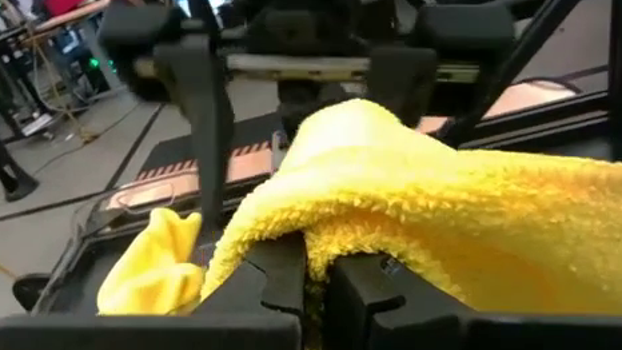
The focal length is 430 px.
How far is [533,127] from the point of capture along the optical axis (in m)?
0.570

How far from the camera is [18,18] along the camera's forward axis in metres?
3.780

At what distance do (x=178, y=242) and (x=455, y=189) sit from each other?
352 millimetres

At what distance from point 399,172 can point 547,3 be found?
476 millimetres

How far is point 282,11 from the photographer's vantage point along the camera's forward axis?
0.620 feet

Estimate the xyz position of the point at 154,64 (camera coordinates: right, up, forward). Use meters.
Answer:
(-0.070, 0.049, 0.186)

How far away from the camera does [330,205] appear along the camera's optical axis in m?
0.084

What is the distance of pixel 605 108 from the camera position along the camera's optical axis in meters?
0.549

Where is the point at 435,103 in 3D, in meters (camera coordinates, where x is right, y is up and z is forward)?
(0.061, 0.035, 0.218)

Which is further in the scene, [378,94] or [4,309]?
[4,309]

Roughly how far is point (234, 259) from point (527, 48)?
19.11 inches

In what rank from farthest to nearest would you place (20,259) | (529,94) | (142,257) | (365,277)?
(20,259)
(529,94)
(142,257)
(365,277)

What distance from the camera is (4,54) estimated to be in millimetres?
3608

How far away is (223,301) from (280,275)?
0.011 meters

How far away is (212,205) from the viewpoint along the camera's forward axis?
17.7cm

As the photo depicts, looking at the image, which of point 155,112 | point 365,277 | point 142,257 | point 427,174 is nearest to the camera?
point 365,277

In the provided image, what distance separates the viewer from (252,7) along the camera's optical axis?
7.56 inches

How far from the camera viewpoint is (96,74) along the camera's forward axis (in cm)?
447.9

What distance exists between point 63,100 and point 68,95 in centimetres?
8.1

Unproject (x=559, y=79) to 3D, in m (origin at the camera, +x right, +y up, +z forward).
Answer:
(0.351, 0.136, 0.641)

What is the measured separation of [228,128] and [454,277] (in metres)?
0.135

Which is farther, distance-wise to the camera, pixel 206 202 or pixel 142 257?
pixel 142 257

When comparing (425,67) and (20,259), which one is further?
(20,259)
